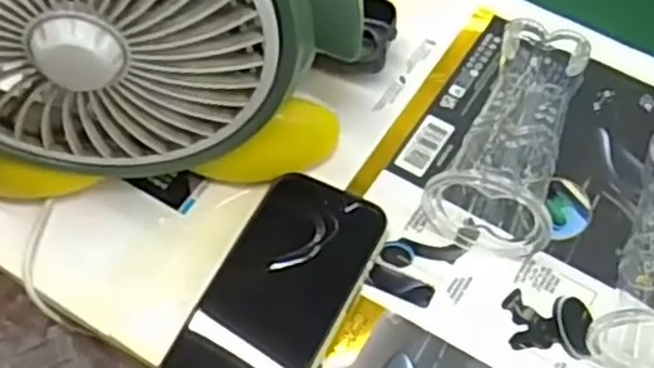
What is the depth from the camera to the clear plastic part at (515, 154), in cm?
46.8
